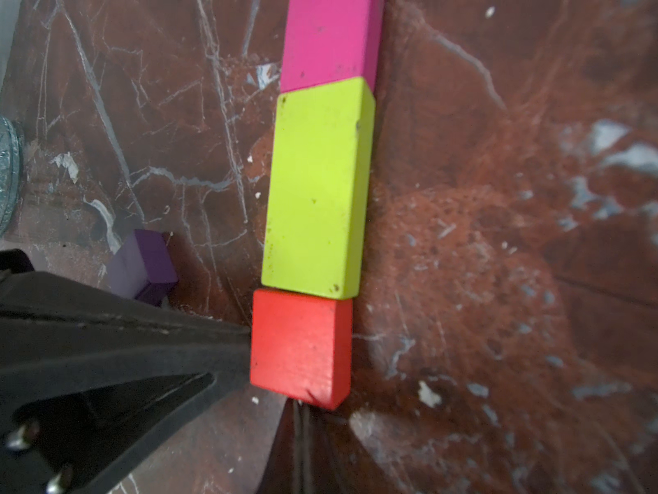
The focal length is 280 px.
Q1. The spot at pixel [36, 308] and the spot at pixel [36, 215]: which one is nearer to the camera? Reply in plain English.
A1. The closer one is the spot at pixel [36, 308].

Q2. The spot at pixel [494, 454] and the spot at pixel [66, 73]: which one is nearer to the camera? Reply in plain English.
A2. The closer one is the spot at pixel [494, 454].

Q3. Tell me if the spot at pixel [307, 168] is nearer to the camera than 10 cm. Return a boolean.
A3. True

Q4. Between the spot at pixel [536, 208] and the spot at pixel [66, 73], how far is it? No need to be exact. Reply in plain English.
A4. It's about 31 cm.

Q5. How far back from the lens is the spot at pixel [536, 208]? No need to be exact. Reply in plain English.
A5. Around 7 cm.

